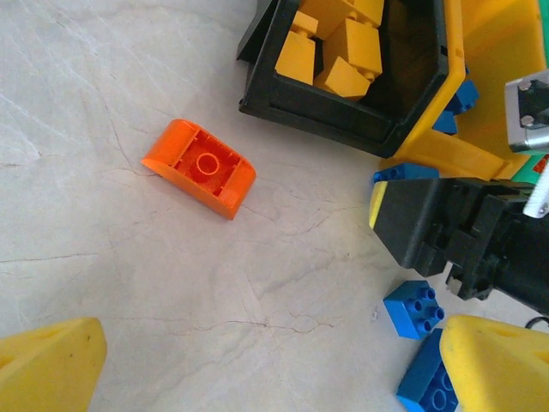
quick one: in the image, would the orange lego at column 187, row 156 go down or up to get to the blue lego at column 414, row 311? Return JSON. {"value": "down"}
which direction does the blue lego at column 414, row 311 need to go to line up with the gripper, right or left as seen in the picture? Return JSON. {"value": "left"}
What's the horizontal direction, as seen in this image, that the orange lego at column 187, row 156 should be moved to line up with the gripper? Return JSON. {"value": "right"}
